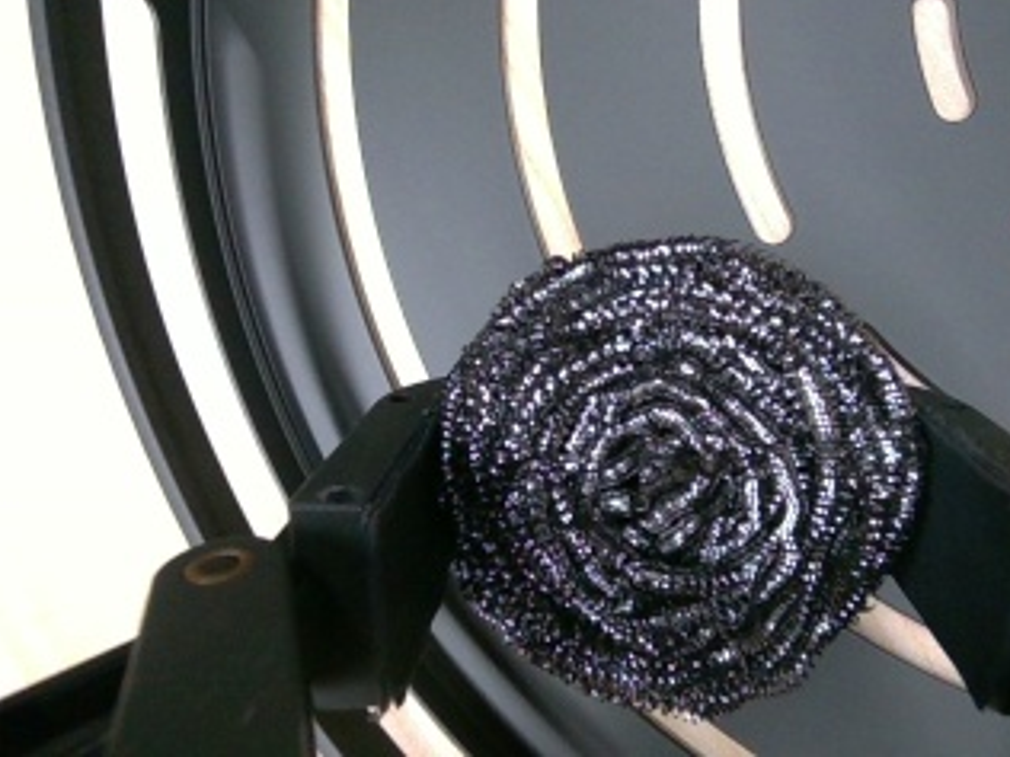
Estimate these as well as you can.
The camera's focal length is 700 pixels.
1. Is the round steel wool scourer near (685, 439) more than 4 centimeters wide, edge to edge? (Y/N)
Y
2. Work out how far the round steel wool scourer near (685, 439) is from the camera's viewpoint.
7.7 centimeters
